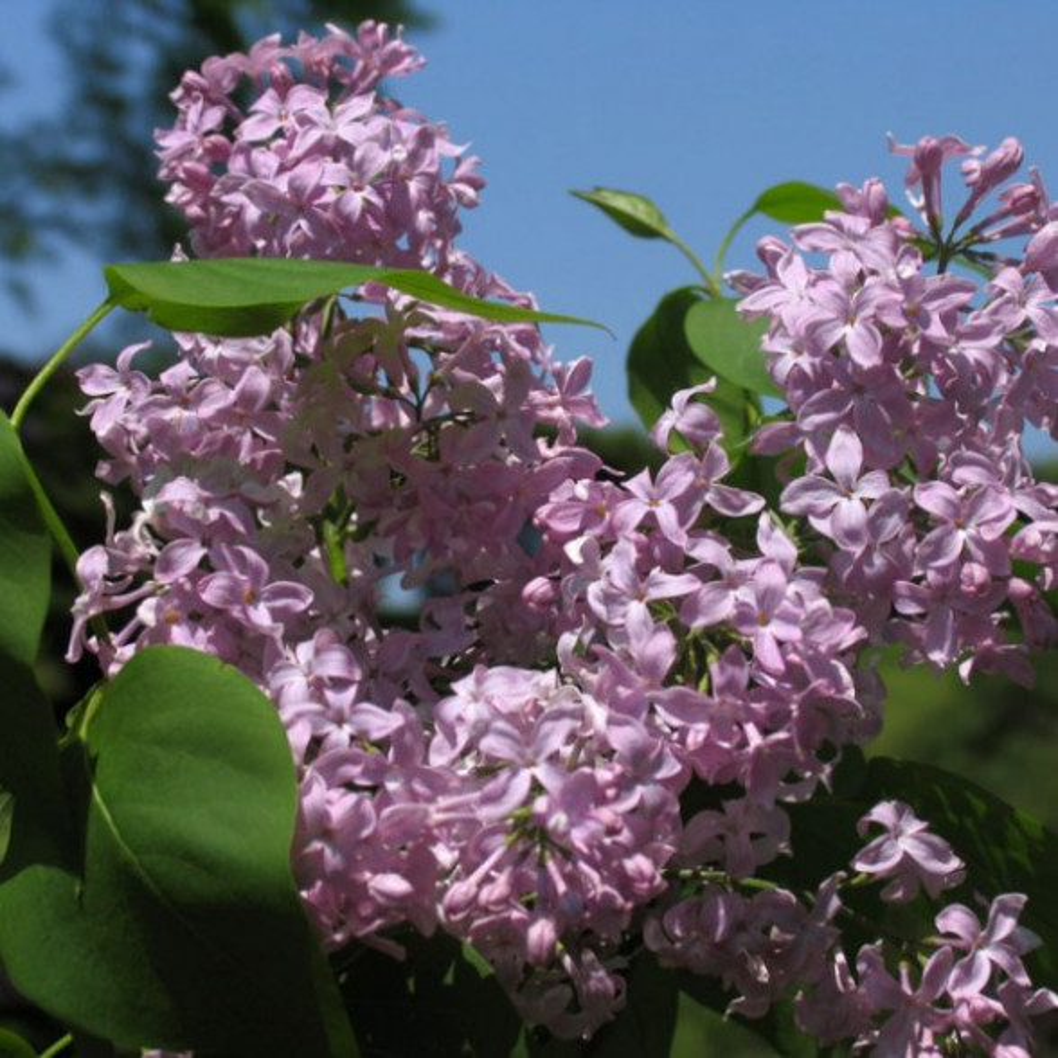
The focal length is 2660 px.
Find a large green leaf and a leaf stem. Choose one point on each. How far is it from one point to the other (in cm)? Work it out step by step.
Large green leaf: pixel (276, 294), depth ≈ 37.6 cm
Leaf stem: pixel (58, 362), depth ≈ 40.6 cm
Offset in the image plane ≈ 3.7 cm
Depth offset = 40.6 - 37.6 = 3.0 cm
Straight-line distance = sqrt(offset in the image plane^2 + depth offset^2) = sqrt(3.7^2 + 3.0^2) = 4.8 cm
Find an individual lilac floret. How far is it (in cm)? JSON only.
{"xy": [907, 853], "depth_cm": 38.7}
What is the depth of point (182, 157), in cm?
46.1
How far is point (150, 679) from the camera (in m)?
0.37
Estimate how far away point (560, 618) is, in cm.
39.5
